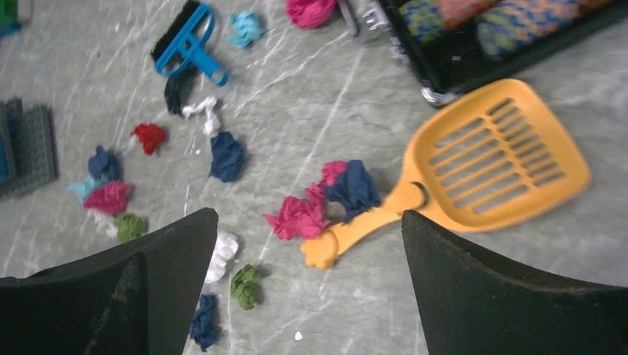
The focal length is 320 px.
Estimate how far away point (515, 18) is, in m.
0.235
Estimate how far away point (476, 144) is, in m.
0.278
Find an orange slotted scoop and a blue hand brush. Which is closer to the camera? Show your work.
Orange slotted scoop: pixel (495, 166), depth ≈ 27.0 cm
Blue hand brush: pixel (179, 42), depth ≈ 40.9 cm
Compare the depths: 27.0 < 40.9
Closer: orange slotted scoop
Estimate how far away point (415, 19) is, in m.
0.263
